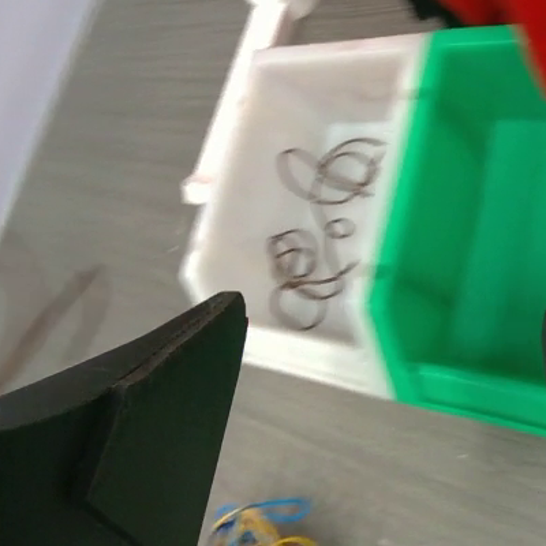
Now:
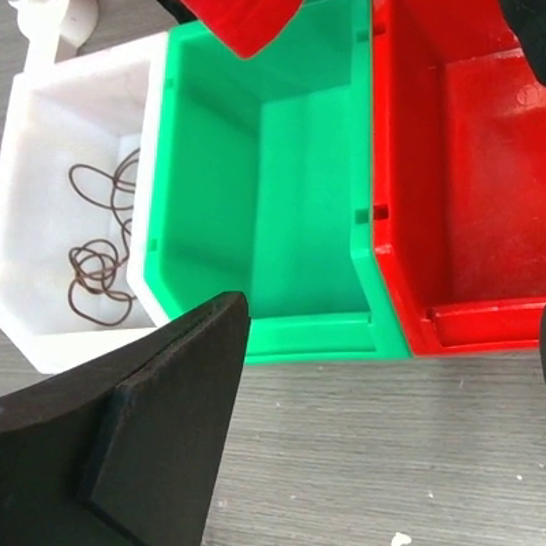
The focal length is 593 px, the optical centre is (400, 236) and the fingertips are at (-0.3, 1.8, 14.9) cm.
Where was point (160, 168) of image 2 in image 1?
[399, 187]
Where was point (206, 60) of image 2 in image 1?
[463, 73]
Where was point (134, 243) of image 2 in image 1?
[347, 254]
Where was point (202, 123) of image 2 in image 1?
[442, 140]
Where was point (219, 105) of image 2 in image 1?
[460, 121]
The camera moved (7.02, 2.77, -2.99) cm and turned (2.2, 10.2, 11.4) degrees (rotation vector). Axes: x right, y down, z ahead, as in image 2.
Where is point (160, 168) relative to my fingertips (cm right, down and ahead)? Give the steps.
Same point in image 1: (399, 187)
Lens distortion: small
With the camera's turn undone = (399, 187) rotated by (-2.2, -10.2, -11.4) degrees = (285, 221)
Parallax in x = 285 - 160 = 125 px
Pixels from centre = 285 - 400 = -115 px
Depth = (focal length * move right - pixels from centre * move ahead) / parallax = (593 * 7.02 - (-115) * (-2.99)) / 125 = (4162.86 - 343.85) / 125 = 3819.01 / 125 = 30.6 cm
Right of the camera = (x - centre x) * depth / focal length = (160 - 400) * 30.6 / 593 = -12.4 cm
Down from the camera = (y - centre y) * depth / focal length = (168 - 236) * 30.6 / 593 = -3.5 cm
From the fingertips = (right, down, depth) - fingertips = (-12.4, -3.5, 30.6) - (-0.3, 1.8, 14.9) = (-12.1, -5.3, 15.7) cm
Between the fingers? no
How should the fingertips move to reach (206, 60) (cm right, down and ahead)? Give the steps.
Same point in image 1: (463, 73)
Lens distortion: small
With the camera's turn undone = (463, 73) rotated by (-2.2, -10.2, -11.4) degrees = (327, 98)
Parallax in x = 327 - 206 = 121 px
Pixels from centre = 327 - 400 = -73 px
Depth = (focal length * move right - pixels from centre * move ahead) / parallax = (593 * 7.02 - (-73) * (-2.99)) / 121 = (4162.86 - 218.27) / 121 = 3944.59 / 121 = 32.6 cm
Right of the camera = (x - centre x) * depth / focal length = (206 - 400) * 32.6 / 593 = -10.7 cm
Down from the camera = (y - centre y) * depth / focal length = (60 - 236) * 32.6 / 593 = -9.7 cm
From the fingertips = (right, down, depth) - fingertips = (-10.7, -9.7, 32.6) - (-0.3, 1.8, 14.9) = (-10.4, -11.5, 17.7) cm
Between the fingers? no
